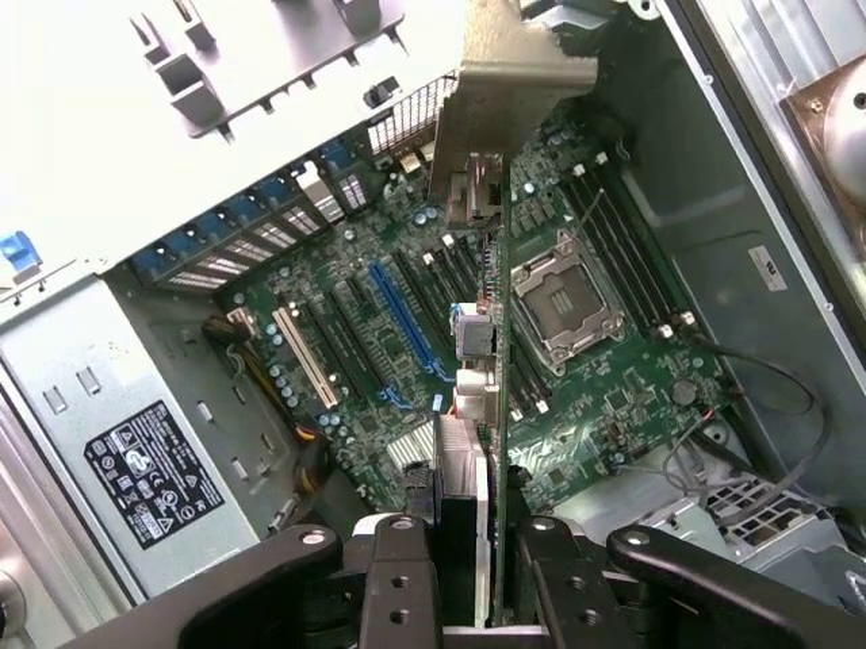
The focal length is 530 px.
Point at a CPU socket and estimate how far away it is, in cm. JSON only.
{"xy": [563, 304], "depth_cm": 42.6}
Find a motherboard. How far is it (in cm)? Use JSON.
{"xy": [347, 314], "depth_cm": 41.8}
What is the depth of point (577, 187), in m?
0.423
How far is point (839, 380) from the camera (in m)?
0.305
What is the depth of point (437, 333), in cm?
42.0
